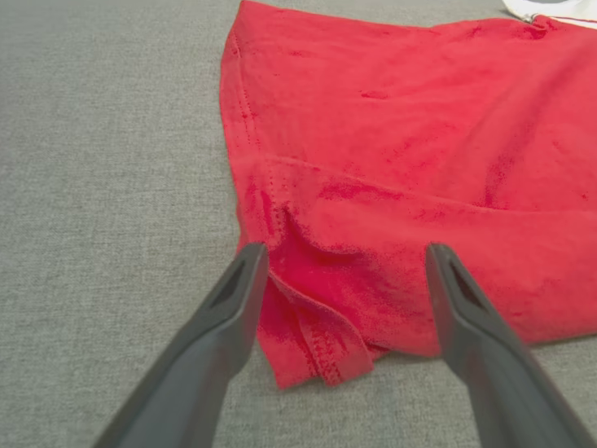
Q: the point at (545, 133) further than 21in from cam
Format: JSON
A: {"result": false}
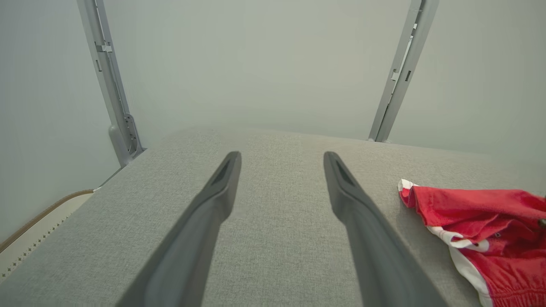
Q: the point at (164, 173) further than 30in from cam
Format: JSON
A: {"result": false}
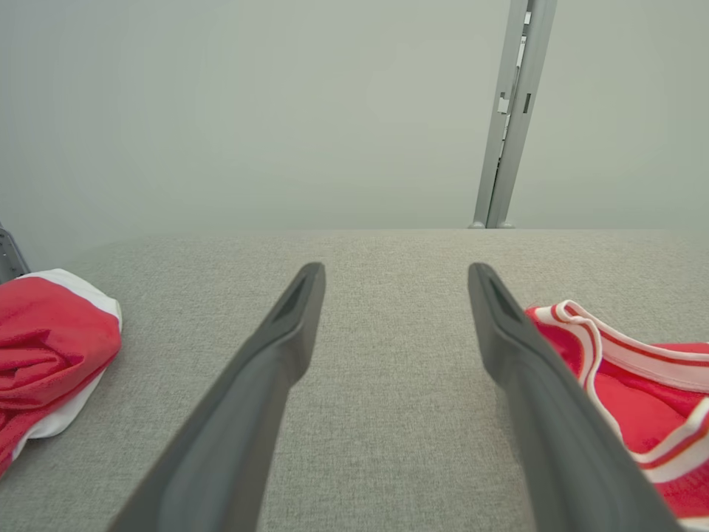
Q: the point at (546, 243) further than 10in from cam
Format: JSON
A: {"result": true}
